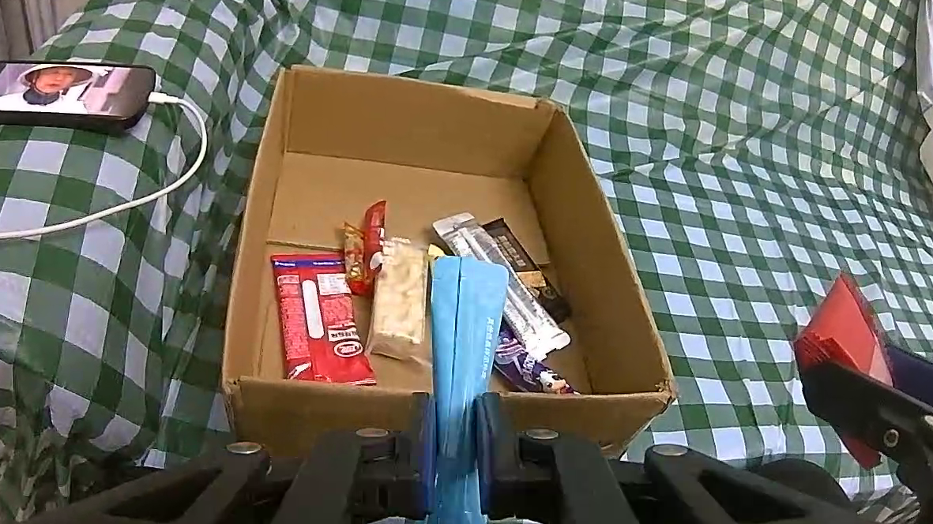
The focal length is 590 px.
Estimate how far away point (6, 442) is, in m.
0.292
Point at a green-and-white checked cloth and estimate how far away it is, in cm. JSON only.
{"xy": [718, 30], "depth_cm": 75.3}
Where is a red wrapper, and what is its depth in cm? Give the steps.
Pixel: (323, 347)
Edge pixels: (280, 325), (353, 316)
Apparent span = √((353 - 280)² + (325 - 316)²) = 74 px
True span ≈ 5.5 cm
Distance from the camera = focal length × true span / apparent span = 590 × 5.5 / 74 = 43.9 cm
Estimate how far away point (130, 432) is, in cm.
32.9
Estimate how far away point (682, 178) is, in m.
0.739
